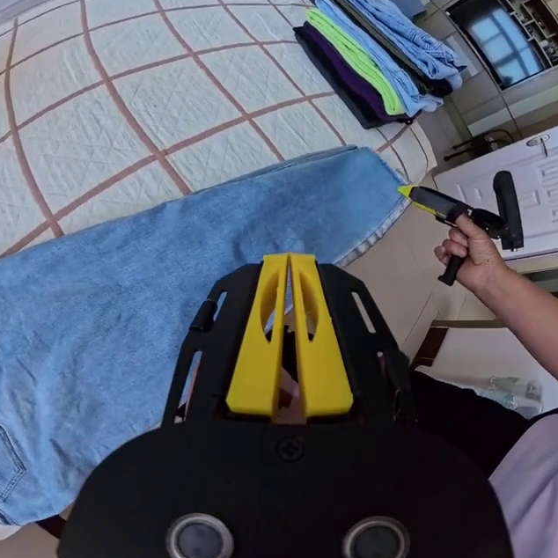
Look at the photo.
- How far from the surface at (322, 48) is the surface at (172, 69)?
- 0.456 meters.
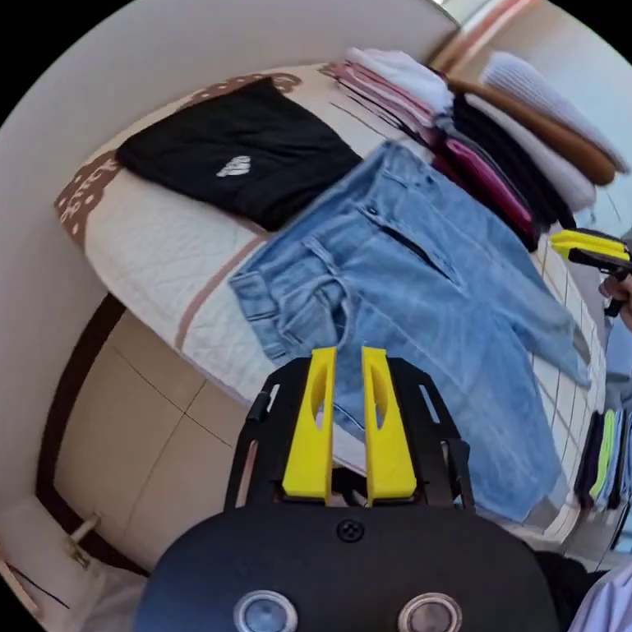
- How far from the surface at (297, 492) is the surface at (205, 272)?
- 0.295 meters.
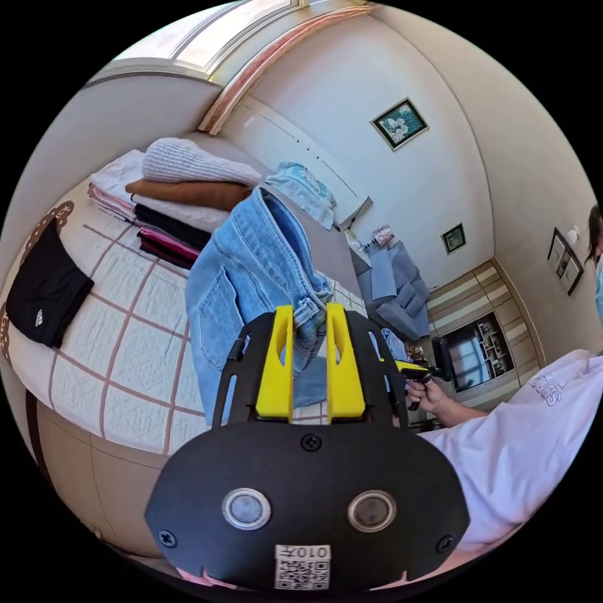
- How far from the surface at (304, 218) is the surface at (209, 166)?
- 1.465 meters.
